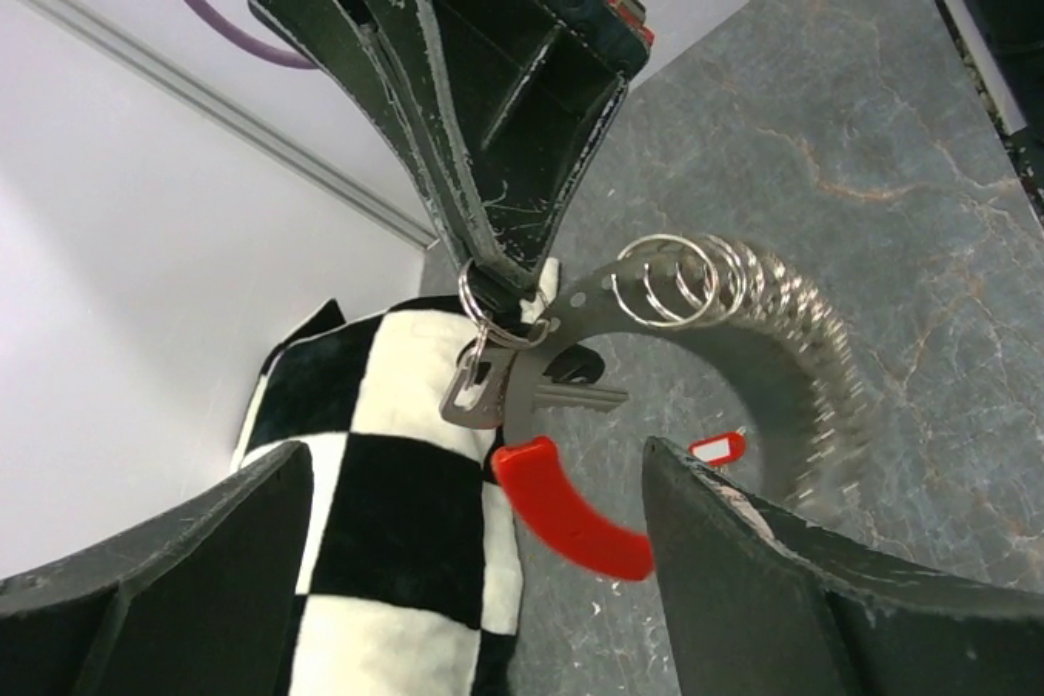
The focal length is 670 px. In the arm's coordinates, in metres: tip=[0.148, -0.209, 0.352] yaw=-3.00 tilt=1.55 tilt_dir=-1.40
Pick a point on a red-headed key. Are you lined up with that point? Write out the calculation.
Red-headed key: at (718, 447)
Where the gripper would land, going straight down: (1005, 682)
Gap right in the picture: about -0.113 m
Gap up in the picture: about 0.185 m
Picture right, in the arm's axes = (cos(yaw), sin(yaw)) = (cos(-3.00), sin(-3.00)) = (-0.990, -0.141)
Picture up, in the arm's axes = (-sin(yaw), cos(yaw)) = (0.141, -0.990)
Move = gap right * picture right + gap up * picture up = -0.113 * (-0.990, -0.141) + 0.185 * (0.141, -0.990) = (0.138, -0.167) m
Goal = tip + move = (0.148, -0.209) + (0.138, -0.167) = (0.286, -0.376) m
Distance to move = sqrt(0.138^2 + (-0.167)^2) = 0.217 m
Lined up (within 0.02 m)? 0.217 >= 0.02, so no
